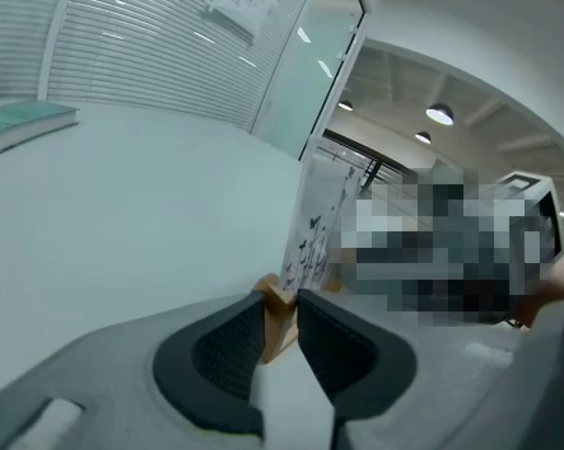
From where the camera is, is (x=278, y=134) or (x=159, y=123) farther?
(x=278, y=134)

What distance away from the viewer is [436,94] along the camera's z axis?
2696 mm

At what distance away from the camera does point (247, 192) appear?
0.353 m

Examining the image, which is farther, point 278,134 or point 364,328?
point 278,134

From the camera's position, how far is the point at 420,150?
12.022ft

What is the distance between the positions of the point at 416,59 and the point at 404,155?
297.8cm

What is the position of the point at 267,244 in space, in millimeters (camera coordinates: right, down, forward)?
(-18, 26, 253)

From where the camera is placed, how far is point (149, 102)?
60.0cm

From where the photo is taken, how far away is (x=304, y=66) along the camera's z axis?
1.215 metres

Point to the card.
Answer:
(313, 238)

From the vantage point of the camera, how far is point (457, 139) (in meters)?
3.108

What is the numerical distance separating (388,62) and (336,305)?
493.7 centimetres

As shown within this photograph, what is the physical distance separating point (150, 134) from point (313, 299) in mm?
528

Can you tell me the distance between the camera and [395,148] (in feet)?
12.826

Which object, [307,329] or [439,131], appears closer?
[307,329]

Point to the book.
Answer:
(9, 122)

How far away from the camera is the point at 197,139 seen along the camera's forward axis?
0.501 m

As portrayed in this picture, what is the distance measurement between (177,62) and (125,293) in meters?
0.908

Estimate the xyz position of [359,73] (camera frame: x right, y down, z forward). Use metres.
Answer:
(1.749, -3.338, 3.276)
